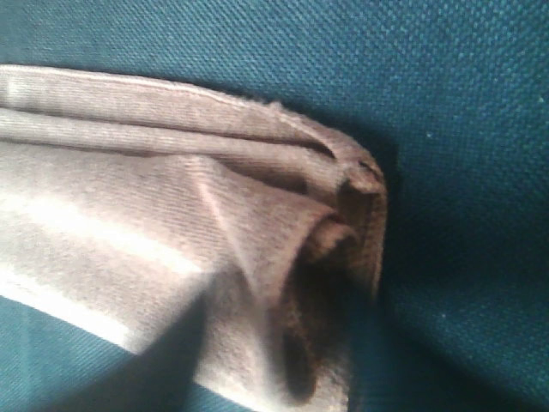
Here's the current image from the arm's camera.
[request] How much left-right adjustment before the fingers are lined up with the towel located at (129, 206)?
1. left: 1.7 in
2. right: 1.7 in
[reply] 1.
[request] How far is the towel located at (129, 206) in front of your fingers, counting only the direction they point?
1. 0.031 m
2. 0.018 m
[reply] 2.
